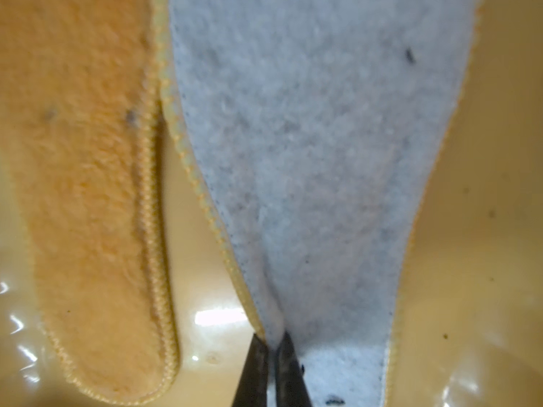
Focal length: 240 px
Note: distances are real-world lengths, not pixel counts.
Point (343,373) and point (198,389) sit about 69 millimetres from each other.
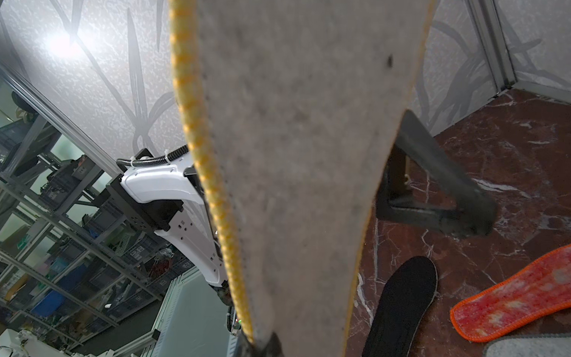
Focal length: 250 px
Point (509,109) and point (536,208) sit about 270 millimetres from each other.
